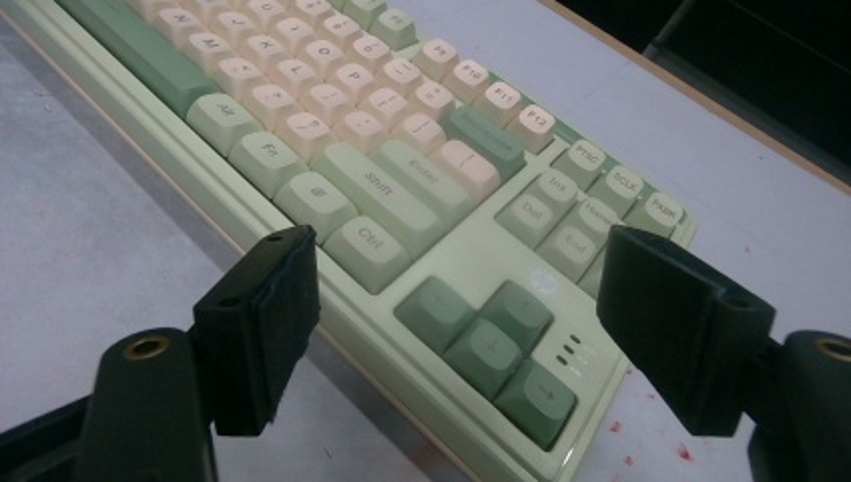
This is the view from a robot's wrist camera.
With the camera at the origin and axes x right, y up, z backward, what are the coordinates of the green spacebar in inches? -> (-4.1, 2.8, -6.2)
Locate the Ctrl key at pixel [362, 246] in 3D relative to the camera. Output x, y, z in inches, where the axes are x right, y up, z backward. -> (-0.7, -0.1, -5.2)
